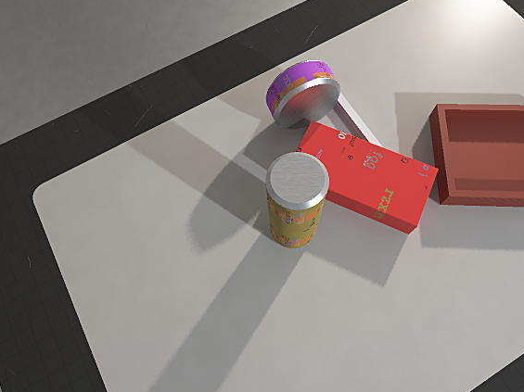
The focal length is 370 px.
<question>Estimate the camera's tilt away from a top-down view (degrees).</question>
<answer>23</answer>
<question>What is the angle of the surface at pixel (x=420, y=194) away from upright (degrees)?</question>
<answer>90</answer>
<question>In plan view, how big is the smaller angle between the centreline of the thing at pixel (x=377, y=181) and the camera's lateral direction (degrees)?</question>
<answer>26</answer>
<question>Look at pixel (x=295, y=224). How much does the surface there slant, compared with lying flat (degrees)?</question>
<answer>90</answer>
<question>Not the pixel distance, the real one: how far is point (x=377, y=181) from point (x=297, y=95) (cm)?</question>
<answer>13.0</answer>
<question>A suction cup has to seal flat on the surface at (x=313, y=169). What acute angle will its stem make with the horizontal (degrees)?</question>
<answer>90</answer>
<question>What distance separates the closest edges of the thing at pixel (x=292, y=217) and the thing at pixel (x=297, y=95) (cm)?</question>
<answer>9.4</answer>
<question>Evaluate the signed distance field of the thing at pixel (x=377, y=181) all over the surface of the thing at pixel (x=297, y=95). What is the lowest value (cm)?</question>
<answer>0.9</answer>
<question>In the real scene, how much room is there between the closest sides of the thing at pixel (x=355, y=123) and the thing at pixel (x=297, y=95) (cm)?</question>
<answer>1.5</answer>
